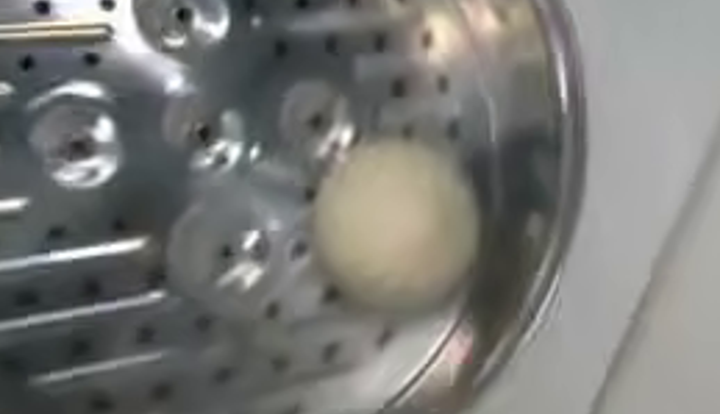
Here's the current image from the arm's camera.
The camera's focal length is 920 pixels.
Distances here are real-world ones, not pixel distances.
Pixel (307, 362) and pixel (45, 273) are four inches apart.
From the viewpoint of this photo, pixel (437, 270) is sixteen inches away.
The straight-line distance between pixel (437, 270) and pixel (23, 173) is seven inches.
Between pixel (334, 348) and pixel (157, 337), the distance is three inches.
